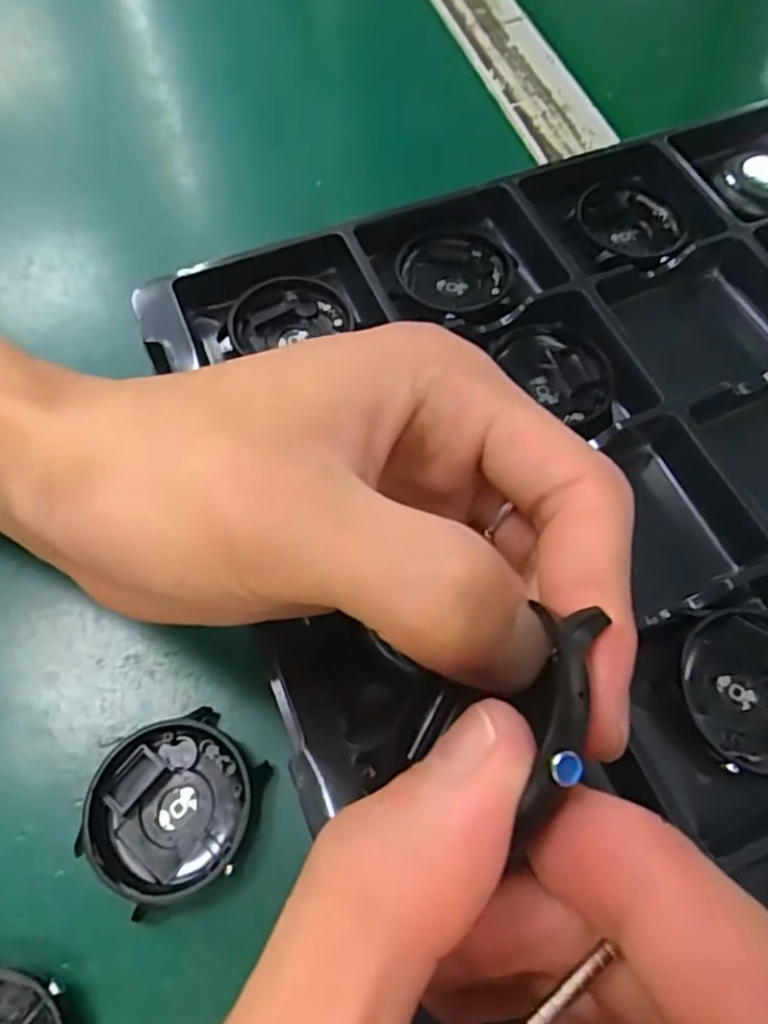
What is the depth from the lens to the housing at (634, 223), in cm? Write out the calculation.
Edges: (564, 230), (686, 230)
True span parallel to the image plane ≈ 5.0 cm
Span in pixels = 686 − 564 = 122 px
Focal length ≈ 680 px
Depth = focal length × true span ÷ span in pixels = 680 × 5.0 ÷ 122 = 27.9 cm
